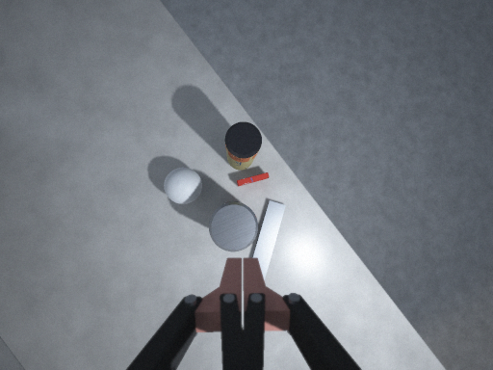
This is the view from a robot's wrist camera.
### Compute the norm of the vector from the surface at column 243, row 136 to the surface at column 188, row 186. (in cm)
13.2

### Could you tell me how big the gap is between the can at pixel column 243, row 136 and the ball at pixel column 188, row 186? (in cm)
6.1

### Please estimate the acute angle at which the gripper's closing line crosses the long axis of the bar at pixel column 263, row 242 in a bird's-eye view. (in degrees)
73

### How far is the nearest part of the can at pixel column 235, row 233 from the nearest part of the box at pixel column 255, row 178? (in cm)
3.0

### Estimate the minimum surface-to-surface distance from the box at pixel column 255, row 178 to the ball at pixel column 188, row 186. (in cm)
6.5

